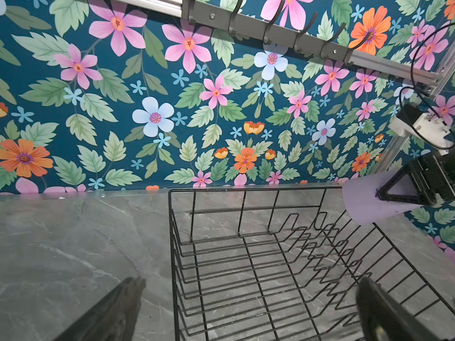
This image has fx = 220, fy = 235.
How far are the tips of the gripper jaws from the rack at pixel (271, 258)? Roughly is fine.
17 in
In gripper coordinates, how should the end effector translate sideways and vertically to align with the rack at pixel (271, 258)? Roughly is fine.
right by 2 in, then down by 12 in
